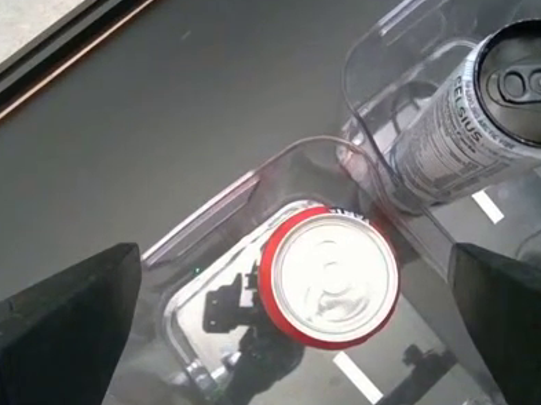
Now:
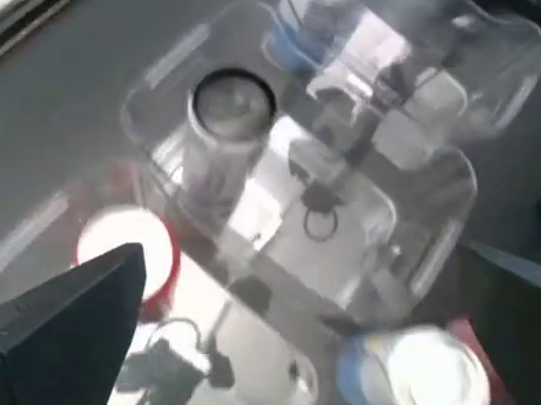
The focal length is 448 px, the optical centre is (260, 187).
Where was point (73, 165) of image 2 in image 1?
[250, 119]
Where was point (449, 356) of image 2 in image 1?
out of view
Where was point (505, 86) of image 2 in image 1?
out of view
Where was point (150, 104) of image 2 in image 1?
[350, 53]
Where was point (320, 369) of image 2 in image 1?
out of view
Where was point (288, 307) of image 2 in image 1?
hidden
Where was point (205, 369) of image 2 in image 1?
[372, 399]
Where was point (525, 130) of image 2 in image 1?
out of view
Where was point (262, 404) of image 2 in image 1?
out of view
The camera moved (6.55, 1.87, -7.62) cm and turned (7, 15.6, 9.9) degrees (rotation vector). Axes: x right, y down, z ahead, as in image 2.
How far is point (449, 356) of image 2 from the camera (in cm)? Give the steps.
In image 1: out of view, so can't triangulate
Estimated depth ~ 28.5 cm
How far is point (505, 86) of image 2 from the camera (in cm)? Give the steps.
In image 1: out of view, so can't triangulate
Estimated depth ~ 53.2 cm
